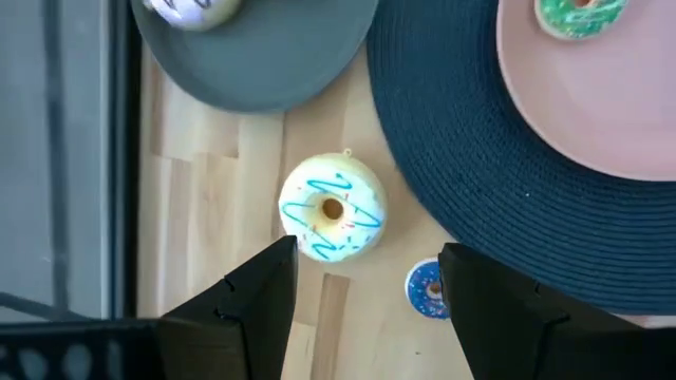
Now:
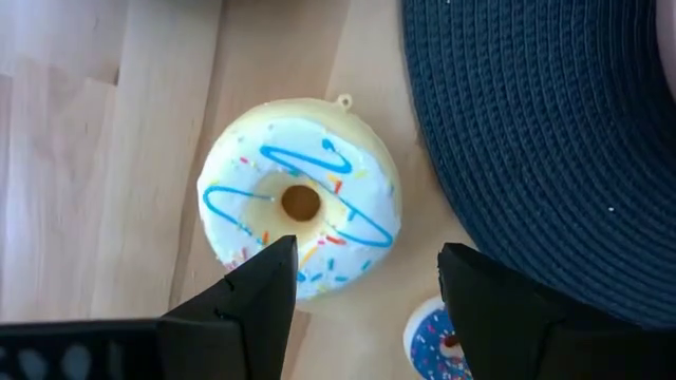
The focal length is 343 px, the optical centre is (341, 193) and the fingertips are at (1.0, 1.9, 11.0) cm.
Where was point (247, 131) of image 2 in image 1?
[300, 173]
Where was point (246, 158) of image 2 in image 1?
[300, 187]
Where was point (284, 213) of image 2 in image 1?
[323, 214]
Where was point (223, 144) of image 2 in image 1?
[289, 180]
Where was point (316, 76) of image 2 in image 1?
[334, 141]
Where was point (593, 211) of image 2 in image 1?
[516, 197]
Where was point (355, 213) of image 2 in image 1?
[357, 210]
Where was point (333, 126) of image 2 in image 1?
[341, 165]
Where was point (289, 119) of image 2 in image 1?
[318, 165]
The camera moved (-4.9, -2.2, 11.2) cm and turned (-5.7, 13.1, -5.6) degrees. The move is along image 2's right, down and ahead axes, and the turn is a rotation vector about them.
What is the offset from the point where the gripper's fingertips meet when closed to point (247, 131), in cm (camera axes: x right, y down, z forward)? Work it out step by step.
Same point in image 1: (300, 173)
Lens distortion: small
With the camera's turn undone = (300, 173) rotated by (5.7, -13.1, 5.6) degrees = (220, 128)
Disparity in x = 220 - 247 = -27 px
Pixels from centre = 220 - 341 = -121 px
Depth = (focal length * move right - pixels from centre * move ahead) / disparity = (343 * (-4.9) - (-121) * 11.2) / (-27) = (-1680.7 - (-1355.2)) / (-27) = -325.5 / (-27) = 12.1 cm
Right of the camera = (x - centre x) * depth / focal length = (247 - 341) * 12.1 / 343 = -3.3 cm
Down from the camera = (y - centre y) * depth / focal length = (131 - 193) * 12.1 / 343 = -2.2 cm
From the fingertips = (right, down, depth) - fingertips = (-3.3, -2.2, 12.1) - (1.0, 1.9, 11.0) = (-4.3, -4.1, 1.1) cm
Between the fingers? no
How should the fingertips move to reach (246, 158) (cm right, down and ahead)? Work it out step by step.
Same point in image 1: (300, 187)
Lens distortion: small, but there's too little parallax to triangulate reliably
Depth ~ 12.6 cm
Right of the camera = (x - centre x) * depth / focal length = (246 - 341) * 12.6 / 343 = -3.5 cm
Down from the camera = (y - centre y) * depth / focal length = (158 - 193) * 12.6 / 343 = -1.3 cm
From the fingertips = (right, down, depth) - fingertips = (-3.5, -1.3, 12.6) - (1.0, 1.9, 11.0) = (-4.5, -3.2, 1.6) cm
Between the fingers? no
